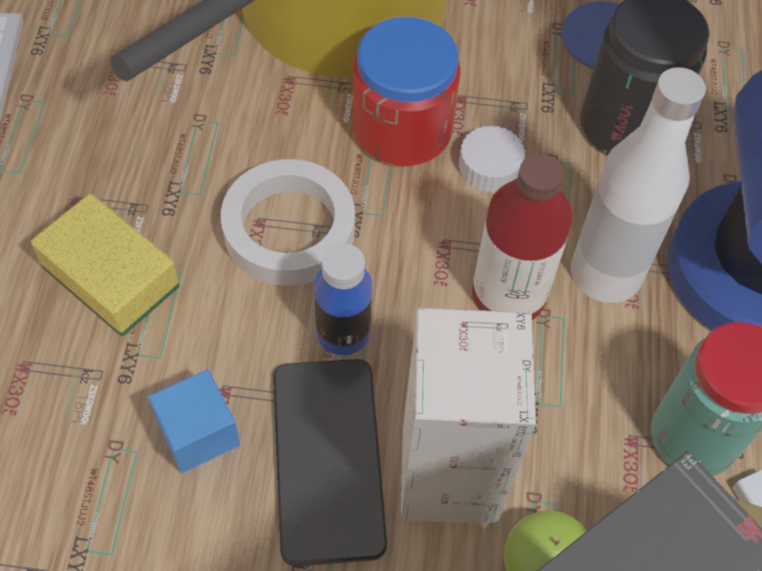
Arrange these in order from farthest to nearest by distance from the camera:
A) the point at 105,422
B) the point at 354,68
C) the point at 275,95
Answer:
the point at 275,95 > the point at 354,68 > the point at 105,422

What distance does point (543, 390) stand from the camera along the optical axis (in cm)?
84.9

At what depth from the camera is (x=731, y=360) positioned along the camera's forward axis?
72.2 cm

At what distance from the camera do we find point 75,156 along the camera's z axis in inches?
37.27

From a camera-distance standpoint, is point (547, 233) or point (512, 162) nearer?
point (547, 233)

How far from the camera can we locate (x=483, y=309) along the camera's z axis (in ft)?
2.872

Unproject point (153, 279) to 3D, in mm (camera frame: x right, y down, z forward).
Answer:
(-174, -5, 844)

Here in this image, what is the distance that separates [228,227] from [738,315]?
40.5 centimetres

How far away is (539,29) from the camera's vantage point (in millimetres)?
1036

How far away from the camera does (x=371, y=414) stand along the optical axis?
0.826 m

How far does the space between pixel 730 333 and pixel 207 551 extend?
390 mm

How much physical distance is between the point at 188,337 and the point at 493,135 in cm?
31.0

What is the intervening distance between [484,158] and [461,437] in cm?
34.1

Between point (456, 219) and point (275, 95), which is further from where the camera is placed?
point (275, 95)

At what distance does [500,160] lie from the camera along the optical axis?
93.1 cm

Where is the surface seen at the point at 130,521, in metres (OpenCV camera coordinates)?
(-0.178, 0.168, 0.788)

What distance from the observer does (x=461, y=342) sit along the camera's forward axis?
0.660 metres

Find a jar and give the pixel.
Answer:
(713,400)
